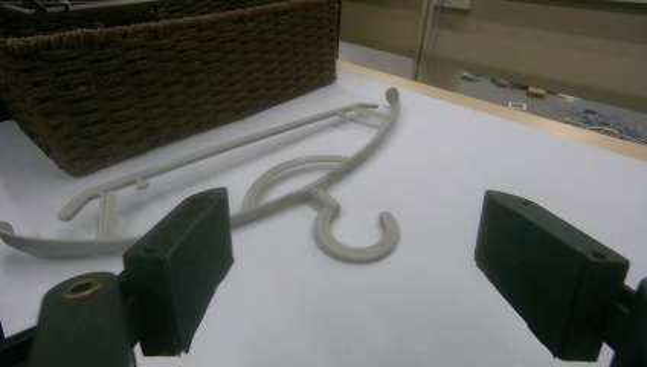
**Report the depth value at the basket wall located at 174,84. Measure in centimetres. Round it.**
~35 cm

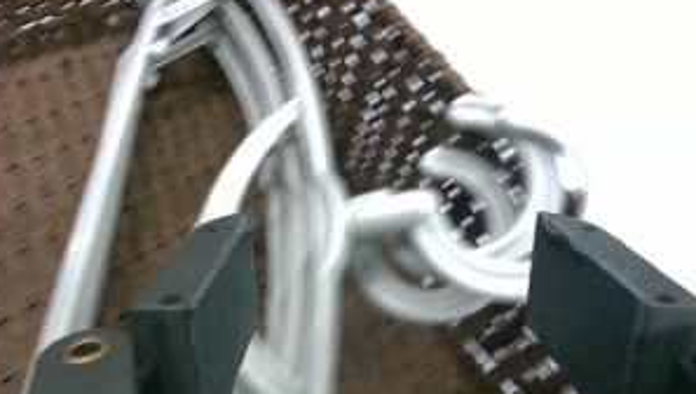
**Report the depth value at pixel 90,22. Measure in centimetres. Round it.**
~31 cm

